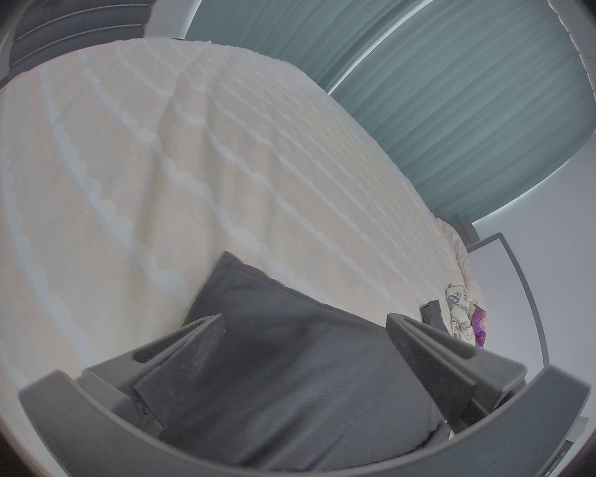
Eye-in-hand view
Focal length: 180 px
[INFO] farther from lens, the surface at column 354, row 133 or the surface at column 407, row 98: the surface at column 407, row 98
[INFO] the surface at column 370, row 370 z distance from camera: 173 millimeters
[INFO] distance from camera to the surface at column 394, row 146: 1201 millimeters
